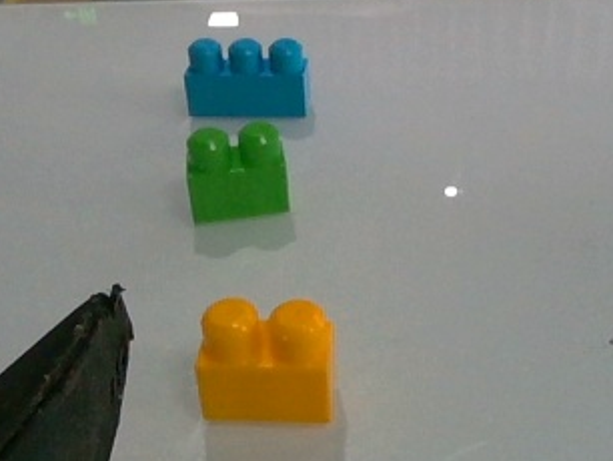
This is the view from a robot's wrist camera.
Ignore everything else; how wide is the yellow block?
Best guess: 6.3 cm.
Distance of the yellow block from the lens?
Close to 36.8 cm.
